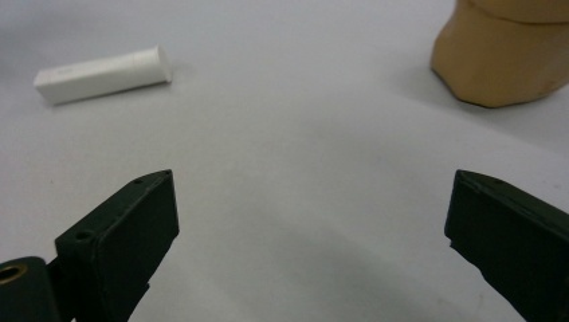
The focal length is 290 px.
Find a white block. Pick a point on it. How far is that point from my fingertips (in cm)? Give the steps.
Where the fingertips would meet: at (307, 177), depth ~ 11.2 cm
White block: at (86, 79), depth ~ 20.5 cm
Ahead = object depth - fingertip depth = 20.5 - 11.2 = 9.3 cm
Right of the fingertips ~ -14.8 cm
Down from the fingertips ~ -6.4 cm
Distance = sqrt(ahead**2 + right**2 + down**2) = sqrt(9.3**2 + (-14.8)**2 + (-6.4)**2) = 18.6 cm
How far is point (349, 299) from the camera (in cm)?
12.2
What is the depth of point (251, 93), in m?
0.211
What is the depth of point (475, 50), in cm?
16.6
